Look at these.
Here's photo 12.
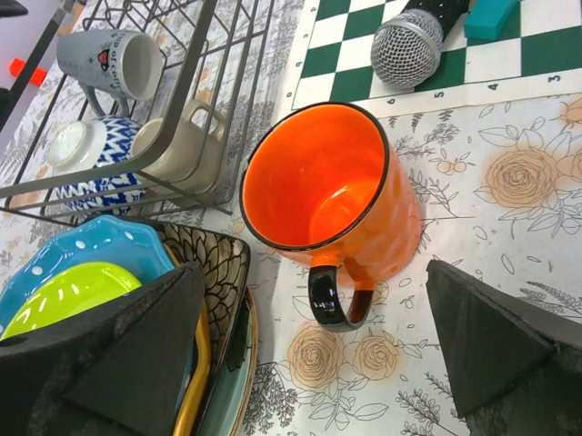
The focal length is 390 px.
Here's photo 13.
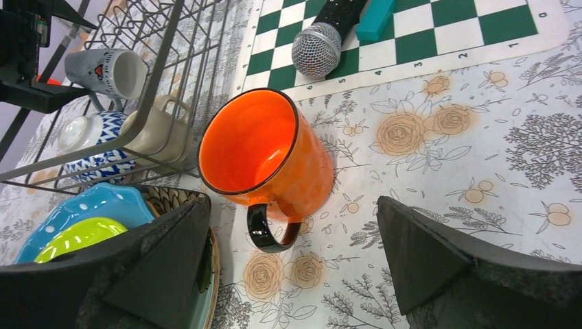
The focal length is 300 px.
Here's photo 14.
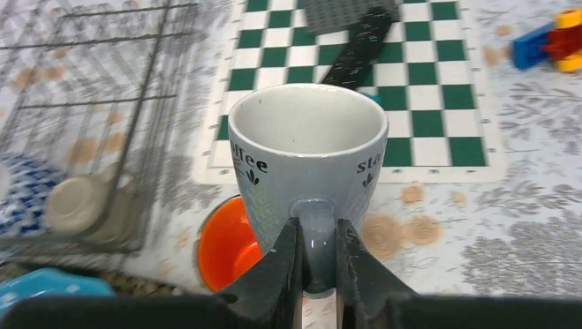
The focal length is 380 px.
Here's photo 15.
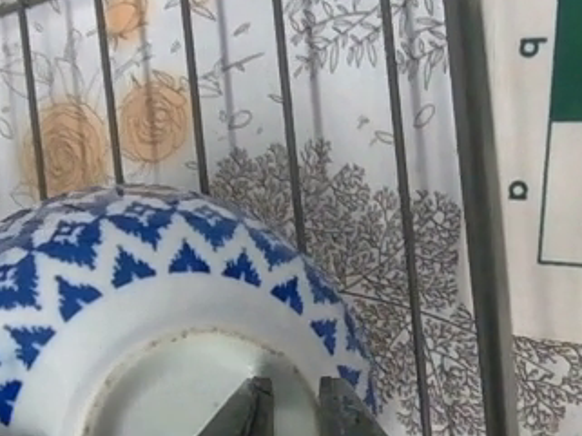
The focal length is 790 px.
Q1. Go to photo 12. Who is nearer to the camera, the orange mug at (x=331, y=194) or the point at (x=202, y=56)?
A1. orange mug at (x=331, y=194)

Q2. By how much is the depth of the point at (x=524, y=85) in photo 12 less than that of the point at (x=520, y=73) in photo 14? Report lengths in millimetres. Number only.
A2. 172

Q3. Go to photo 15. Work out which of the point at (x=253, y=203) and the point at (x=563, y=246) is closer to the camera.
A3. point at (x=563, y=246)

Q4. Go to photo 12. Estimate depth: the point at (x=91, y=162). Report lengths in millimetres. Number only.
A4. 356

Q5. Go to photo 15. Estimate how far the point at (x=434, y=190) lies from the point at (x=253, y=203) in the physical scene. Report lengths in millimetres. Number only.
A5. 59

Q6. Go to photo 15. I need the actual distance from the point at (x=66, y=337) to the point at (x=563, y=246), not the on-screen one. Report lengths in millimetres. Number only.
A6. 129

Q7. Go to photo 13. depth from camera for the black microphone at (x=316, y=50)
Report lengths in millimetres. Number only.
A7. 286

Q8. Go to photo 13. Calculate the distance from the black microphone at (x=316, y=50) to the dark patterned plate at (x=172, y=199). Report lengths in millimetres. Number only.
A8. 206

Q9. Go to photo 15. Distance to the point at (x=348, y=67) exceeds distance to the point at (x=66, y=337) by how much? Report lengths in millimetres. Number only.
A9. 87

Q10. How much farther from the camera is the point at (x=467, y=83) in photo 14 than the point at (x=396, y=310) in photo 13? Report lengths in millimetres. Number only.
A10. 227

